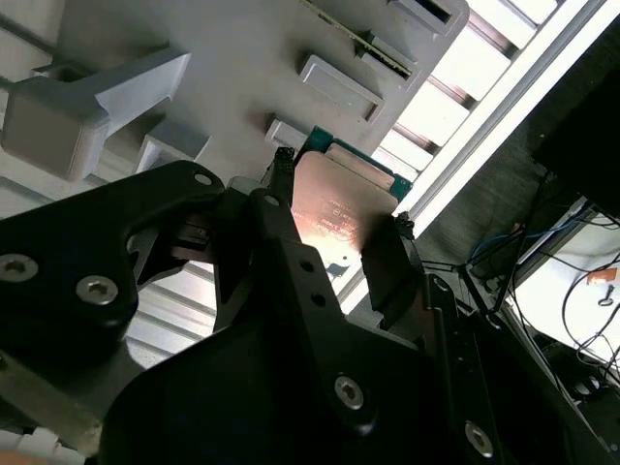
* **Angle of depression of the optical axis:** 56°
